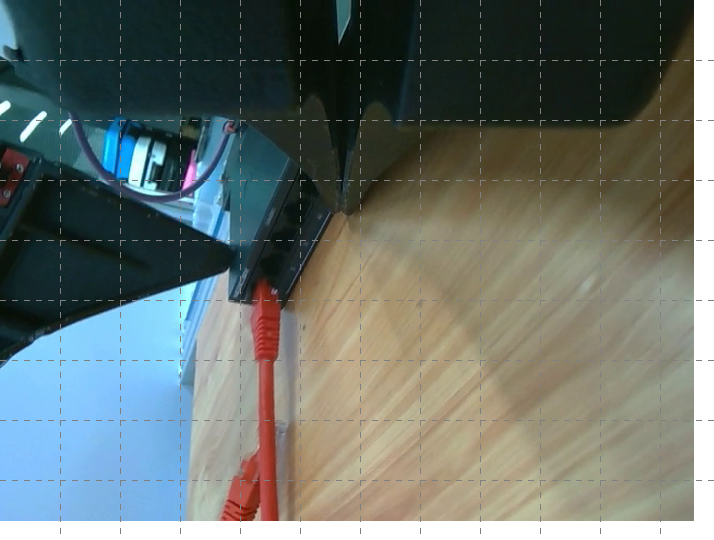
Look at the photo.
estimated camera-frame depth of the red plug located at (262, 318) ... 170 millimeters
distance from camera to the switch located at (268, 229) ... 168 millimeters
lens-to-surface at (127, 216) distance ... 171 millimeters
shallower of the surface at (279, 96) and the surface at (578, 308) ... the surface at (279, 96)
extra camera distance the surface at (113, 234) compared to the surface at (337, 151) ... 74 millimeters
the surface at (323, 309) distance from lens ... 154 millimeters
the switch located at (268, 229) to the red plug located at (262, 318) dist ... 36 millimeters
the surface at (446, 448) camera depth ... 85 millimeters
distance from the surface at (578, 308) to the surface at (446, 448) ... 40 millimeters
